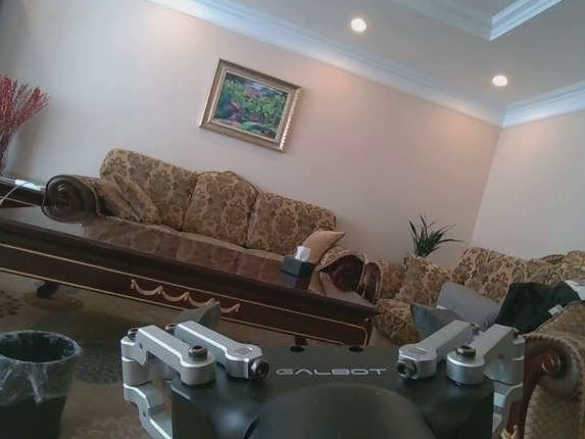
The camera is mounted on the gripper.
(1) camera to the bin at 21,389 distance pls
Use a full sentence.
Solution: The distance from the camera to the bin at 21,389 is 3.4ft.
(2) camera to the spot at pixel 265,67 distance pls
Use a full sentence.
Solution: The distance from the camera to the spot at pixel 265,67 is 12.2ft.
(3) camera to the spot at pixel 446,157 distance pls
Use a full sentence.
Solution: The distance from the camera to the spot at pixel 446,157 is 13.5ft.
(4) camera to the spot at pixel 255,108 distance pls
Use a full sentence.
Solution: The distance from the camera to the spot at pixel 255,108 is 12.2ft.
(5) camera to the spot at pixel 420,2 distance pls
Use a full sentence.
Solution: The distance from the camera to the spot at pixel 420,2 is 9.7ft.
